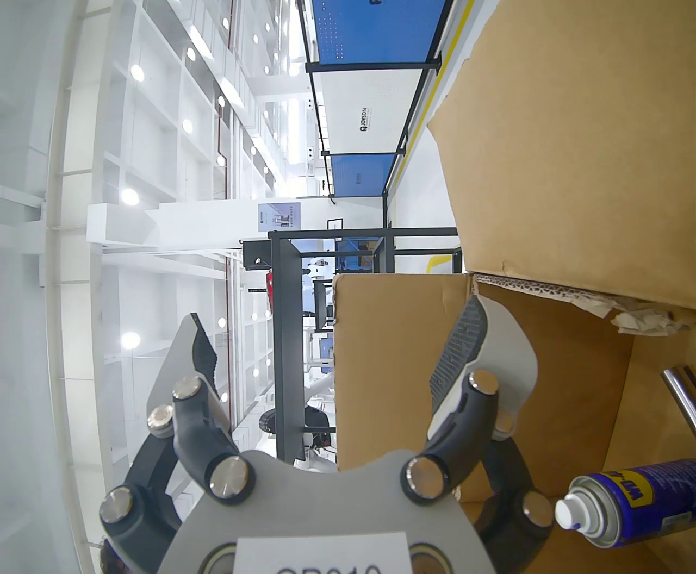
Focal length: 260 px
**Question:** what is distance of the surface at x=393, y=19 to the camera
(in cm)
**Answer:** About 175.4 cm.

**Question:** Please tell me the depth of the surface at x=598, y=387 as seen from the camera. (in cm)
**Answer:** About 21.7 cm.

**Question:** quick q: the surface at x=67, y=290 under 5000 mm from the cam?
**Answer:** Yes.

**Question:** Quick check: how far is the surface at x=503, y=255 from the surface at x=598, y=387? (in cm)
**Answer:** About 18.1 cm.

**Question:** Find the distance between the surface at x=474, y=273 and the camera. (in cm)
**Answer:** About 20.9 cm.

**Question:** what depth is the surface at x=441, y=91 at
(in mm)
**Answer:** About 2119 mm.

